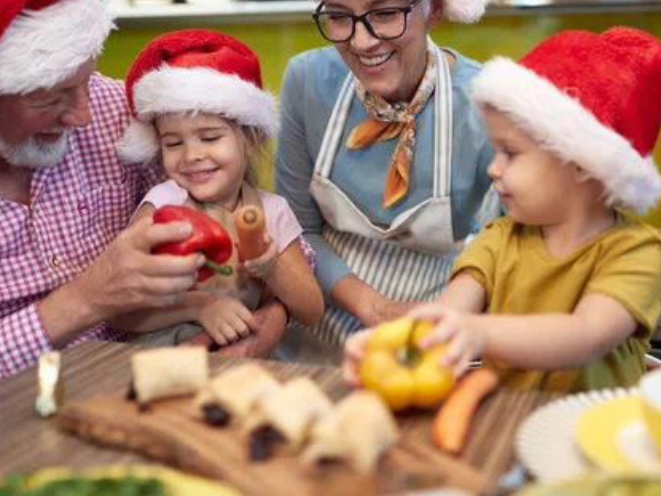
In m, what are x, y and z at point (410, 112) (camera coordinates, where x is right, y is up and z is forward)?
(0.16, 0.28, 1.77)

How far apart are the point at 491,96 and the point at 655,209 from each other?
5.37 ft

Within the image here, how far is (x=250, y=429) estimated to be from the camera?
0.88 m

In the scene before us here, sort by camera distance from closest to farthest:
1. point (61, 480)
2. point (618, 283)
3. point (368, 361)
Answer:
point (61, 480) → point (368, 361) → point (618, 283)

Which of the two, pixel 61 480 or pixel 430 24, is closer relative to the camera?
pixel 61 480

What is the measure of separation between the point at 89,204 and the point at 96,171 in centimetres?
8

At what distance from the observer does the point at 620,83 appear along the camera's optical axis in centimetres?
122

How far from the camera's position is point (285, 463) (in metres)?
0.82

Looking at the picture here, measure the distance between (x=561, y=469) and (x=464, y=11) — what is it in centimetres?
117

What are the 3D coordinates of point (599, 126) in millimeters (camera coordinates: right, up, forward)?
(372, 167, 1184)

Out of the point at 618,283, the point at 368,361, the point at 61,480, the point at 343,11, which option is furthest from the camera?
the point at 343,11

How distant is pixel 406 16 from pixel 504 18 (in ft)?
3.83

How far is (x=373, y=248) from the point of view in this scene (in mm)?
1874

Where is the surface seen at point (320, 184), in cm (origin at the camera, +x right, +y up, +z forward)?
(-2, 14, 185)

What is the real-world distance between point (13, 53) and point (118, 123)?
408 mm

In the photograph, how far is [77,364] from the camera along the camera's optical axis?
1206mm

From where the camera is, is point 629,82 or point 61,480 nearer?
point 61,480

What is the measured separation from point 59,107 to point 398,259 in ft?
2.49

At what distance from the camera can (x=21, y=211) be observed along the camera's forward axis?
157cm

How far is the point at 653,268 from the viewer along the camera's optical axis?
1.18 m

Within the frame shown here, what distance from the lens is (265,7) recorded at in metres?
2.50

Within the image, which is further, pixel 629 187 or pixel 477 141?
pixel 477 141

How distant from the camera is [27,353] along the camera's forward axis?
4.64ft
